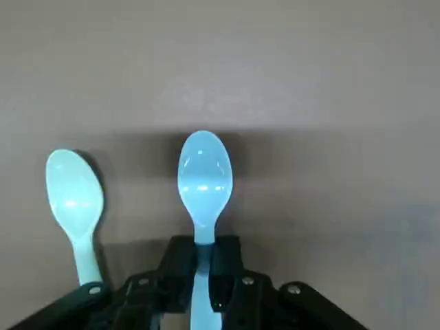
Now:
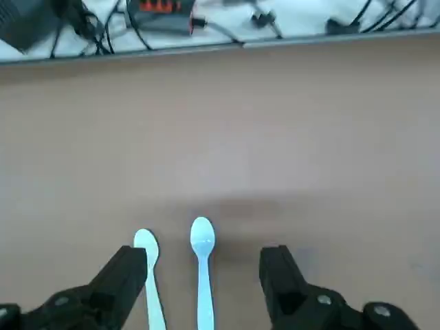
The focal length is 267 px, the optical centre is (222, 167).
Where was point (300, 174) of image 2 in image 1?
out of view
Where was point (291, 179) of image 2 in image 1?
[419, 50]
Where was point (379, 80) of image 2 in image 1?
out of view
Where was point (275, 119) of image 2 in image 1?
out of view
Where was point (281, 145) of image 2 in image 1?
out of view
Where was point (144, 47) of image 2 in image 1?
out of view
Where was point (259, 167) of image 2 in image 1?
[347, 15]
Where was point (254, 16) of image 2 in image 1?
out of view
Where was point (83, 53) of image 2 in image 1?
out of view
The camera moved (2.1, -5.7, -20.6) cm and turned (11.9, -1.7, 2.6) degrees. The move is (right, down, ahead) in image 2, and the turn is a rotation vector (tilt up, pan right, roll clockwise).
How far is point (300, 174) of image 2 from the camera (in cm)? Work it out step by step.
Same point in image 1: out of view, so can't triangulate
Estimated depth ≈ 36.6 cm
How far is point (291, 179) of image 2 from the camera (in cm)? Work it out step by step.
Same point in image 1: (419, 50)
Lens distortion: small
With the camera's turn undone = (419, 50) rotated by (-11.9, 1.7, -2.6) degrees = (413, 101)
Shift in x = 413 - 291 = 122 px
Pixels from centre = 413 - 222 = 191 px
Depth = (focal length * move right - pixels from centre * move ahead) / shift = (267 * 2.1 - 191 * (-20.6)) / 122 = (560.7 - (-3934.6)) / 122 = 4495.3 / 122 = 36.8 cm
